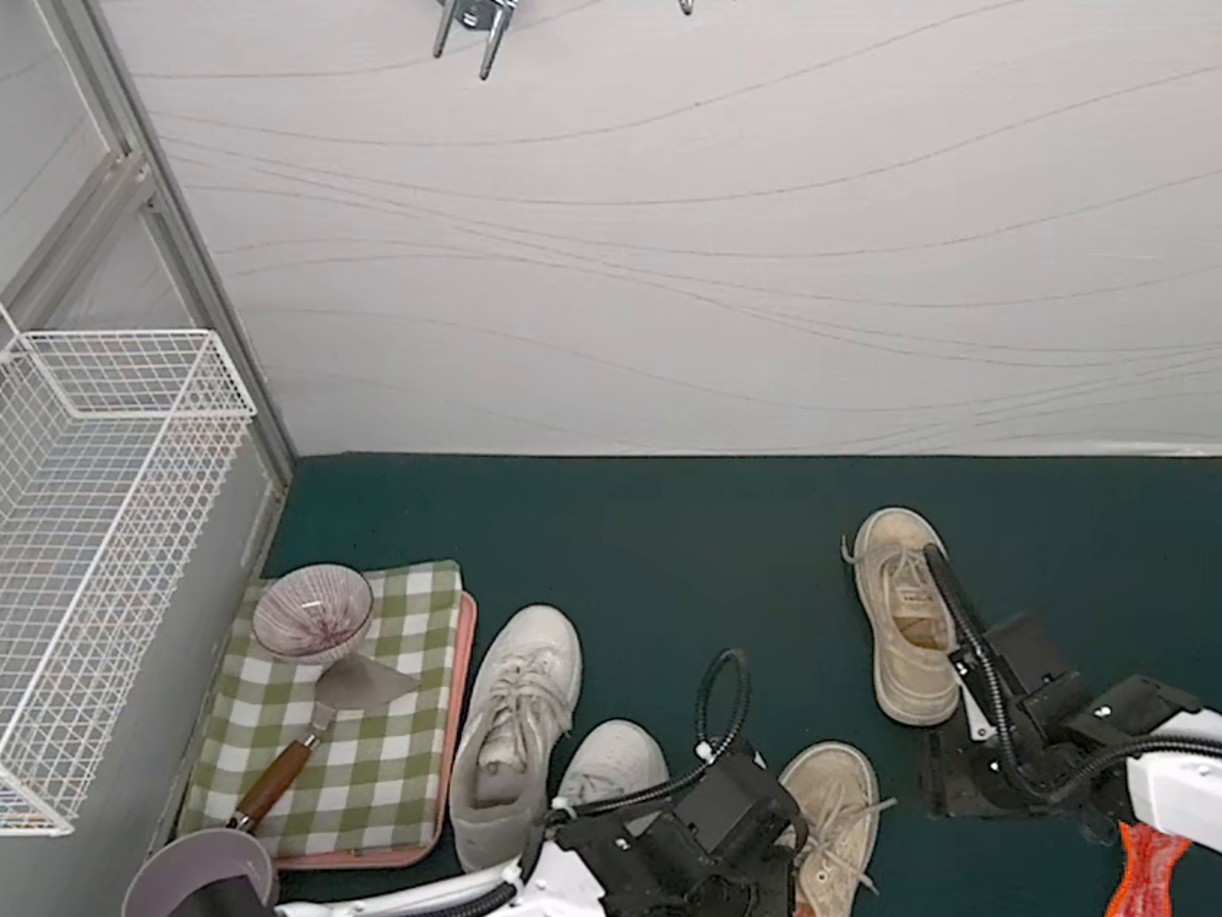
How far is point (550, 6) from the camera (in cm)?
87.1
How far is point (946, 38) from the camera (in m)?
0.890
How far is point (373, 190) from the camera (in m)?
0.998
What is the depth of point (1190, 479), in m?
1.239
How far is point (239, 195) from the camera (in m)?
0.991
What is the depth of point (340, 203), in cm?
100.5
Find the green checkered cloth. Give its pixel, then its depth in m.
(378, 777), 0.973 m
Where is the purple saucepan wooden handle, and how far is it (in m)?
(167, 884), 0.868 m
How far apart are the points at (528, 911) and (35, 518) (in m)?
0.497
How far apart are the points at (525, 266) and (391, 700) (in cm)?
44.7
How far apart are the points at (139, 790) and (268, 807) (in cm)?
12.9
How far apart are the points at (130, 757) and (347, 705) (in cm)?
18.5
